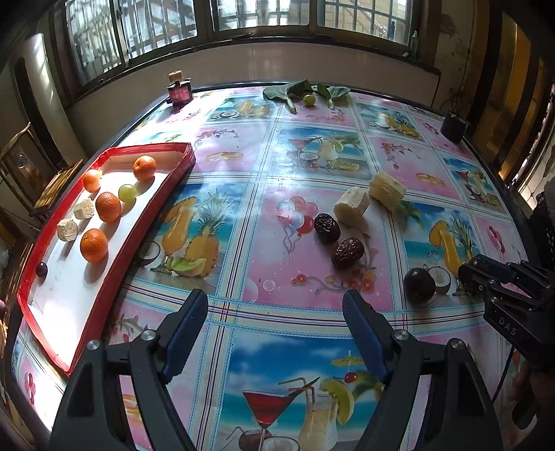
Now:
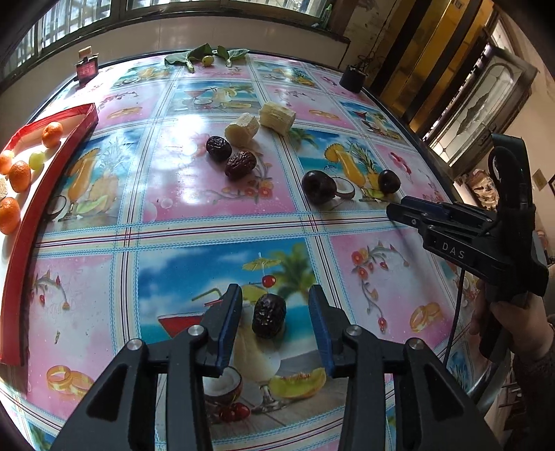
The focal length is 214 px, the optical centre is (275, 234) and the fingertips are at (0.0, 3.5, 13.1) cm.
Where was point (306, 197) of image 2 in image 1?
[405, 294]
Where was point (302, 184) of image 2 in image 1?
[404, 280]
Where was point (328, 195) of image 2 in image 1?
[427, 297]
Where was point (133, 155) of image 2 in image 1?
[235, 217]
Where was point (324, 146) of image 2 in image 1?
[429, 225]
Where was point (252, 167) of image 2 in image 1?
[359, 258]
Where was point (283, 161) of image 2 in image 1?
[389, 246]
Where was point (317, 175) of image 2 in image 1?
[421, 276]
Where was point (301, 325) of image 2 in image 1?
[365, 417]
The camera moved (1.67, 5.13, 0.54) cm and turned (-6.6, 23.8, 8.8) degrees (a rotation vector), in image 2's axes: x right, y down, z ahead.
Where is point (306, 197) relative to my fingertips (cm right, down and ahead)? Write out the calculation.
Same point in image 1: (405, 294)
Lens distortion: too large to triangulate
Estimated depth: about 18.9 cm
Right of the camera = (x - centre x) * depth / focal length = (306 - 275) * 18.9 / 214 = 2.7 cm
Down from the camera = (y - centre y) * depth / focal length = (197 - 234) * 18.9 / 214 = -3.3 cm
From the fingertips = (right, down, depth) - fingertips = (2.7, -3.3, 18.9) - (0.0, 3.5, 13.1) = (2.7, -6.8, 5.8) cm
If I closed now, would that point be between the fingertips? no
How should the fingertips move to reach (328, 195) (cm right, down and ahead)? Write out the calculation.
Same point in image 1: (427, 297)
Lens distortion: too large to triangulate
Estimated depth: about 17.3 cm
Right of the camera: about 4.5 cm
Down from the camera: about -3.3 cm
From the fingertips = (right, down, depth) - fingertips = (4.5, -3.3, 17.3) - (0.0, 3.5, 13.1) = (4.5, -6.8, 4.2) cm
If I closed now, would that point be between the fingertips? no
